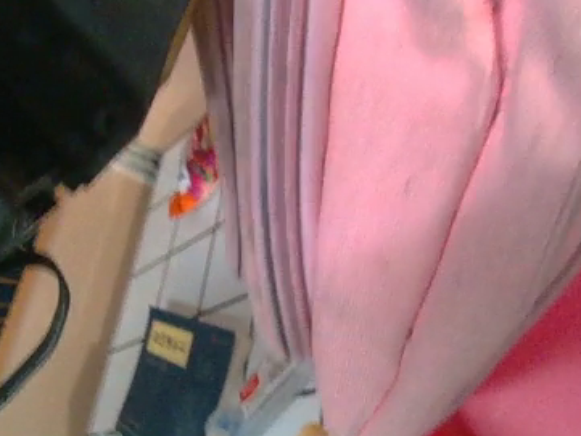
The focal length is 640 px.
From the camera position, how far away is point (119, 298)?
2.666 ft

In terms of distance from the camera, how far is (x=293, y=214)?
0.150 metres

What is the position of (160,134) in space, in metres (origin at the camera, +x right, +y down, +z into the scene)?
(-0.192, -0.123, 0.931)

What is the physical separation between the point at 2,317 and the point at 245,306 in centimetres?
39.7

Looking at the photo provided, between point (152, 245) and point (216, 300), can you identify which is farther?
point (152, 245)

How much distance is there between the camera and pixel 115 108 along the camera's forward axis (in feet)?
0.454

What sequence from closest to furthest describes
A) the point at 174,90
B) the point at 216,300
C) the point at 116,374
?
the point at 216,300 → the point at 116,374 → the point at 174,90

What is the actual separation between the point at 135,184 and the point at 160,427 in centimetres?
48.5

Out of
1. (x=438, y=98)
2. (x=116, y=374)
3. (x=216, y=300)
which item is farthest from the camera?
(x=116, y=374)

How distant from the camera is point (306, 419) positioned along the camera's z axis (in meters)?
0.431

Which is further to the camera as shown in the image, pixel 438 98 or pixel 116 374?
pixel 116 374

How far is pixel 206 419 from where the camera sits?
1.674 ft

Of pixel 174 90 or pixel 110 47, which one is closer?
pixel 110 47

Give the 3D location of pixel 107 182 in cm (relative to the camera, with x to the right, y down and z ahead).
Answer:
(-27.5, -5.3, 94.3)

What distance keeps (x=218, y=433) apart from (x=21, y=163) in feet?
1.291

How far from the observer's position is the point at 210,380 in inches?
20.79

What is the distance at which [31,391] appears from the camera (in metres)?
0.773

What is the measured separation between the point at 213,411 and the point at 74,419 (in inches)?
14.51

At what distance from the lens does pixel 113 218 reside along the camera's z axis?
0.923m

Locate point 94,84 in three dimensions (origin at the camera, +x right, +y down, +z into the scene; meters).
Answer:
(-0.043, -0.029, 0.136)

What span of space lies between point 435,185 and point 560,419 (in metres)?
0.173

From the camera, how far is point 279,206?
150 millimetres
